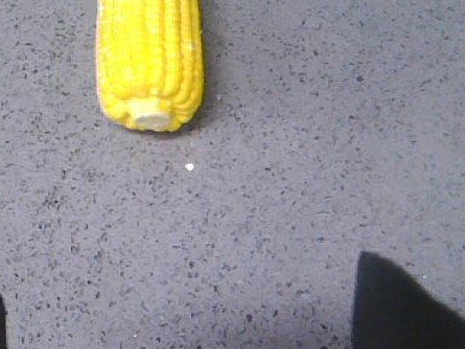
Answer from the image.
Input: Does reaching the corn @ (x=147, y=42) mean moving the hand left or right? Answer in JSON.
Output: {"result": "left"}
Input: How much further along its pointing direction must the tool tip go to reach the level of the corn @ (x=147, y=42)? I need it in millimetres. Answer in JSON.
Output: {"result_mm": 171}
